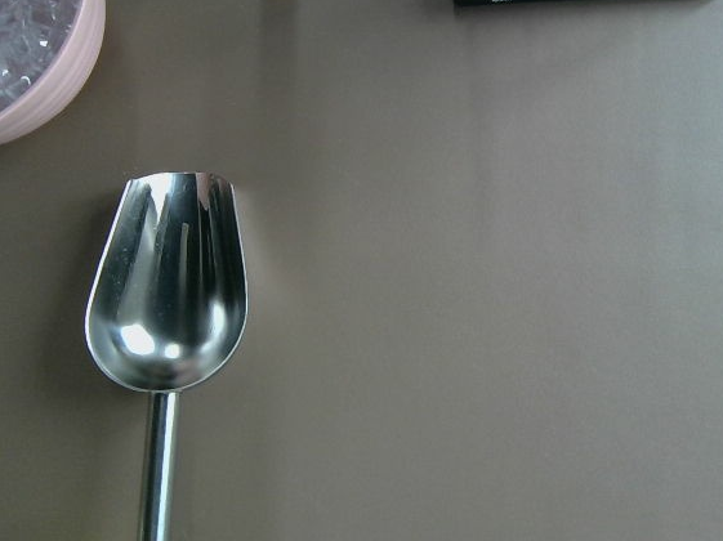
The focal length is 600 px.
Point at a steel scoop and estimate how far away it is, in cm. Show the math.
Position in the image: (169, 290)
Edges: (84, 329), (217, 370)
Span in the image = √((217 − 84)² + (370 − 329)²) = 139 px
Real span ≈ 8.4 cm
Depth = focal length × real span ÷ span in the image = 600 × 8.4 ÷ 139 = 36.3 cm
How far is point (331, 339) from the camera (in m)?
0.41
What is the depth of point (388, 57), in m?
0.43
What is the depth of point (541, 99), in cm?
43.6
